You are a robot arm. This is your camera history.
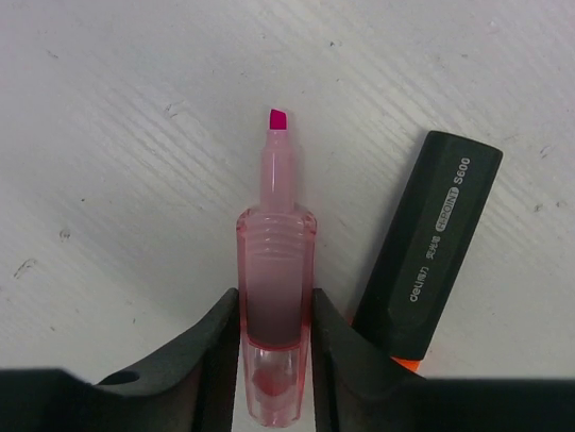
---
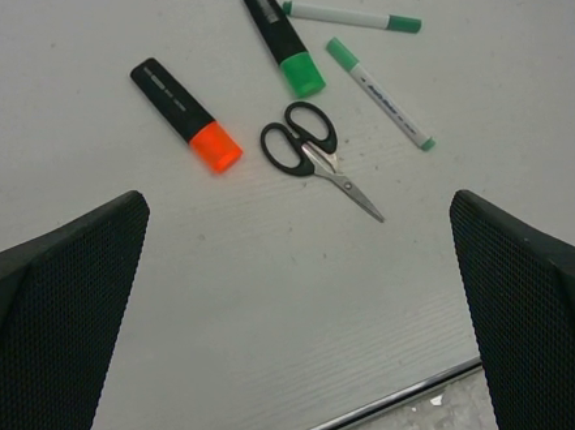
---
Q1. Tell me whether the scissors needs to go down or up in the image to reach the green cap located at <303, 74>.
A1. up

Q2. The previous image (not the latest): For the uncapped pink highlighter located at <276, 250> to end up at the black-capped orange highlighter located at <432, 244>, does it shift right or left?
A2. right

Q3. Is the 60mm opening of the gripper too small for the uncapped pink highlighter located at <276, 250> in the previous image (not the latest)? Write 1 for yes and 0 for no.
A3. 0

